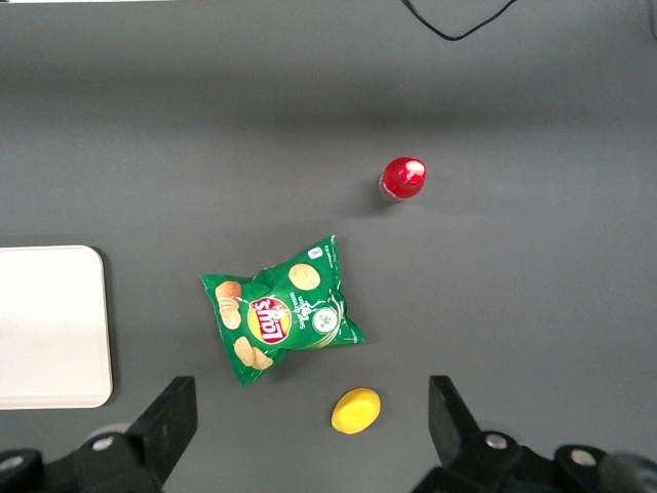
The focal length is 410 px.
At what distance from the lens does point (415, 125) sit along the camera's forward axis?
0.593m

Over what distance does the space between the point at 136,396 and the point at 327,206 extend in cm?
41.8

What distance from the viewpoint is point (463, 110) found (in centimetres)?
59.2

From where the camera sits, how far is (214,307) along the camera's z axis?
0.587 meters

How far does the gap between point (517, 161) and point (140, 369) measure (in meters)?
0.645

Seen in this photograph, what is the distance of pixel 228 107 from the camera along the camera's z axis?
0.590 meters

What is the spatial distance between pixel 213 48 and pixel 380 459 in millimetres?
665

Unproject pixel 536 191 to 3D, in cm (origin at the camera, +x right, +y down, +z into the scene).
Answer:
(29.6, -7.6, 60.2)

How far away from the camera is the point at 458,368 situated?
63.0cm

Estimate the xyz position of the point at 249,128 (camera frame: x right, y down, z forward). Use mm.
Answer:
(-123, -167, 593)

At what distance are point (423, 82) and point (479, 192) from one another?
0.179 m

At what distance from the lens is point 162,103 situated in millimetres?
589

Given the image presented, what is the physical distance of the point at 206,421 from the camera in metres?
0.648

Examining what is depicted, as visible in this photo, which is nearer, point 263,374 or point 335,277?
point 335,277

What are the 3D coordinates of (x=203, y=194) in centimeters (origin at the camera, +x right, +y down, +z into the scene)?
(-19.3, -7.2, 60.0)

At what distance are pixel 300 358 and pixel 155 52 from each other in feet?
1.613

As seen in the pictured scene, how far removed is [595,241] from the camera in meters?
0.609

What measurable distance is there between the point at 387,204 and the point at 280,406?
1.138 feet

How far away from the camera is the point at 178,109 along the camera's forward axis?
0.590 m

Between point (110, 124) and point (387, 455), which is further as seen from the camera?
point (387, 455)
